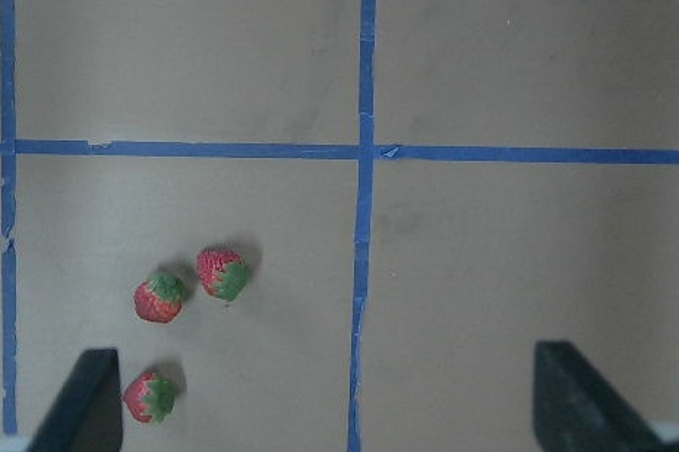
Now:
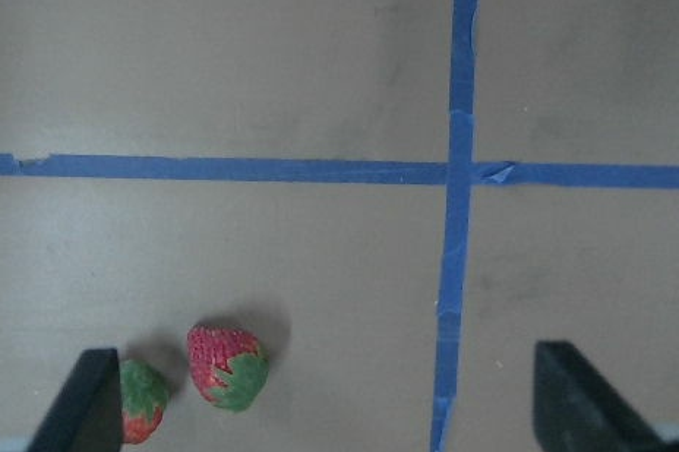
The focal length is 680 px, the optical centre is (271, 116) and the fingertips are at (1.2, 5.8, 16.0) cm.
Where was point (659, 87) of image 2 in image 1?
[486, 98]
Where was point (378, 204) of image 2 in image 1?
[316, 171]
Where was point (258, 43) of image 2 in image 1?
[241, 71]
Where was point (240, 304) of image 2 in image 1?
[230, 237]
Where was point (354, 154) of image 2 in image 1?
[301, 140]
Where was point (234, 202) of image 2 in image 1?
[227, 171]
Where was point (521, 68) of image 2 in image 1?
[402, 86]
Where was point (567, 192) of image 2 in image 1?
[433, 163]
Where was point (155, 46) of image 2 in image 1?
[179, 73]
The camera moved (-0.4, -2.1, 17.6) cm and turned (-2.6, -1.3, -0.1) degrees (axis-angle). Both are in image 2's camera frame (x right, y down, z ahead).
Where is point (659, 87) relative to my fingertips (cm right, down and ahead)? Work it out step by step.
In image 1: (486, 98)
Lens distortion: small
With the camera's turn undone = (486, 98) rotated by (2.6, 1.3, 0.1) degrees = (504, 67)
Parallax in x = 504 - 659 = -155 px
Pixels from centre = 504 - 271 = 233 px
Depth = (focal length × move right - pixels from centre × move ahead) / parallax = (680 × (-0.4) - 233 × 17.6) / (-155) = (-272 - 4100.8) / (-155) = -4372.8 / (-155) = 28.2 cm
Right of the camera = (x - centre x) × depth / focal length = (659 - 271) × 28.2 / 680 = 16.1 cm
Down from the camera = (y - centre y) × depth / focal length = (87 - 116) × 28.2 / 680 = -1.2 cm
Offset = (right, down, depth) - fingertips = (16.1, -1.2, 28.2) - (1.2, 5.8, 16.0) = (14.9, -7.0, 12.2) cm
Between the fingers? no
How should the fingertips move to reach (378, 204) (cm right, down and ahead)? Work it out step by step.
In image 1: (316, 171)
Lens distortion: small
With the camera's turn undone = (316, 171) rotated by (2.6, 1.3, 0.1) degrees = (331, 140)
Parallax in y = 140 - 204 = -64 px
Pixels from centre = 140 - 116 = 24 px
Depth = (focal length × move down - pixels from centre × move ahead) / parallax = (680 × (-2.1) - 24 × 17.6) / (-64) = (-1428 - 422.4) / (-64) = -1850.4 / (-64) = 28.9 cm
Right of the camera = (x - centre x) × depth / focal length = (378 - 271) × 28.9 / 680 = 4.5 cm
Down from the camera = (y - centre y) × depth / focal length = (204 - 116) × 28.9 / 680 = 3.7 cm
Offset = (right, down, depth) - fingertips = (4.5, 3.7, 28.9) - (1.2, 5.8, 16.0) = (3.3, -2.1, 12.9) cm
Between the fingers? no
